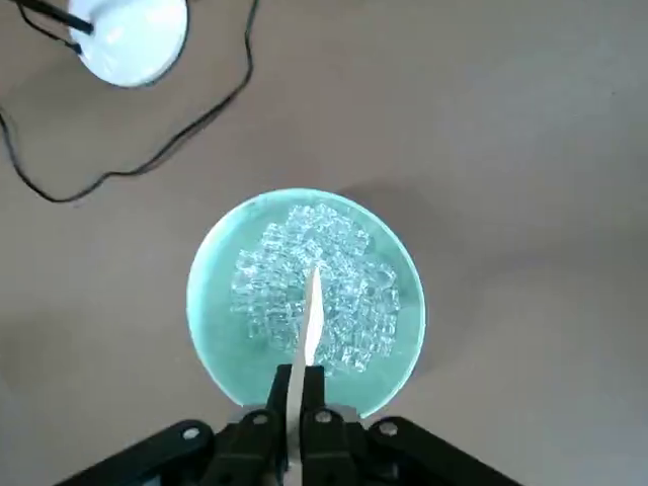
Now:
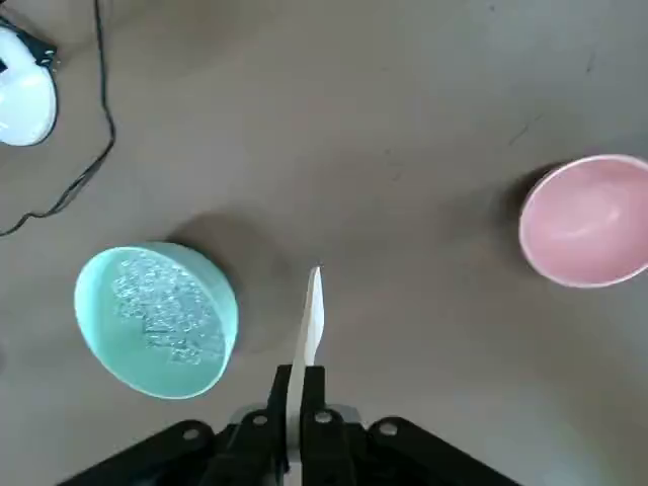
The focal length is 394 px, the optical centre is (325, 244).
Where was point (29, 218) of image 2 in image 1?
[111, 177]
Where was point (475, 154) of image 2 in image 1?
out of view
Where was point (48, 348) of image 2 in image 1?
[89, 358]
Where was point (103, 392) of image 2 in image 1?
[153, 425]
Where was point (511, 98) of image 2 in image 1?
out of view
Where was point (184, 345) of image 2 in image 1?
hidden
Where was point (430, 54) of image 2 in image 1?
out of view
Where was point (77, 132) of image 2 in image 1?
[205, 66]
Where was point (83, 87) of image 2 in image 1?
[227, 13]
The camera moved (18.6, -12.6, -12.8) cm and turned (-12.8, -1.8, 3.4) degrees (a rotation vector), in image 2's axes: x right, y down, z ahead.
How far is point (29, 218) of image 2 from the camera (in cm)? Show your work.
Same point in image 1: (111, 177)
Lens distortion: small
With the camera's turn undone = (111, 177) rotated by (12.8, 1.8, -3.4) degrees = (108, 97)
Parallax in y = 97 − 218 = -121 px
Pixels from centre = 97 − 244 = -147 px
Depth = (focal length × move down − pixels from centre × move ahead) / parallax = (394 × (-12.6) − (-147) × (-12.8)) / (-121) = (-4964.4 − 1881.6) / (-121) = -6846 / (-121) = 56.6 cm
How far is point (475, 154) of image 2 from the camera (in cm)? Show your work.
Same point in image 1: out of view, so can't triangulate
Depth ≈ 39.3 cm
